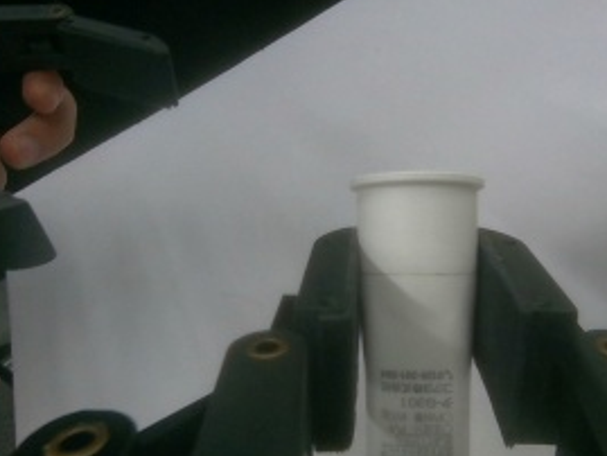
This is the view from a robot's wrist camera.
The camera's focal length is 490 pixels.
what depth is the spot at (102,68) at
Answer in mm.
~192 mm
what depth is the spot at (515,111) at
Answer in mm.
~273 mm
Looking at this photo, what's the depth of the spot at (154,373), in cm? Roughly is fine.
~25 cm
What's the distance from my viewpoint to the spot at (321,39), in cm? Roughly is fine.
~42 cm
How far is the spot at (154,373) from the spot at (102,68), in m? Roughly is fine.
~0.14 m
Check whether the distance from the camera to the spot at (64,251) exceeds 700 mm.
no
